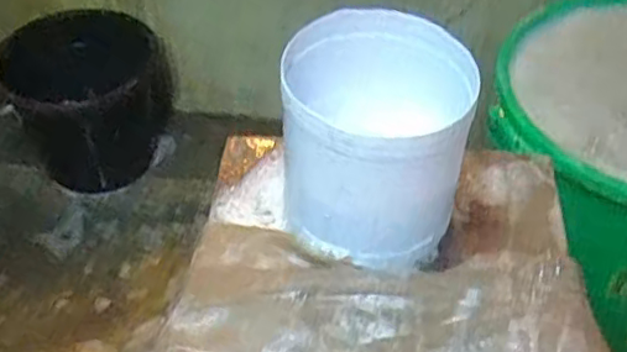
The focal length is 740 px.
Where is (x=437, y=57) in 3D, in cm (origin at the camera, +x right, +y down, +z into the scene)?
(10.1, -9.7, 59.9)

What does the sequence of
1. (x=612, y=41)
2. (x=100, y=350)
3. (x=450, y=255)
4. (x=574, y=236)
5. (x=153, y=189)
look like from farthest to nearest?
(x=153, y=189)
(x=100, y=350)
(x=612, y=41)
(x=574, y=236)
(x=450, y=255)

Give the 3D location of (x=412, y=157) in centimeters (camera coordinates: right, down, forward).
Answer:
(7.1, -1.3, 52.5)

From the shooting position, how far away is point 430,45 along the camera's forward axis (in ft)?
1.972

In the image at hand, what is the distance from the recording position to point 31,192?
147.0cm

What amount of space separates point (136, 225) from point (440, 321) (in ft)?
3.363

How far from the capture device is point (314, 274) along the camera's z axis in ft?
1.992

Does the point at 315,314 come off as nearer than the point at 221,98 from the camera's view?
Yes

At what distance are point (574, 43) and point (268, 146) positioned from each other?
0.552 m

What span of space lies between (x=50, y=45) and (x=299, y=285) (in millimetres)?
1187

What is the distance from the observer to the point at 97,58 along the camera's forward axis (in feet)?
5.257

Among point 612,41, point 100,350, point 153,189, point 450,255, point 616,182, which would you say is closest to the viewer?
point 450,255

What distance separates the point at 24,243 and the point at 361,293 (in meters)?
1.028

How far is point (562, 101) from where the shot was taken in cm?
97.2

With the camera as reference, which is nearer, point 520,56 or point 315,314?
point 315,314

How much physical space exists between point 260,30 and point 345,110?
941 mm

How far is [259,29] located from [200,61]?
0.524 feet

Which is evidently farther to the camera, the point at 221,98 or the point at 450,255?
the point at 221,98

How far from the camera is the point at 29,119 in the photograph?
1638mm

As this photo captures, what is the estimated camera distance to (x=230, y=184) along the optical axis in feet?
2.324

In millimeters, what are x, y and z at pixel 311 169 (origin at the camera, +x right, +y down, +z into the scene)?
(-2, -5, 574)

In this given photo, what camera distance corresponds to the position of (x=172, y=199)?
1.554 metres

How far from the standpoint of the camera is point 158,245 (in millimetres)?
1482
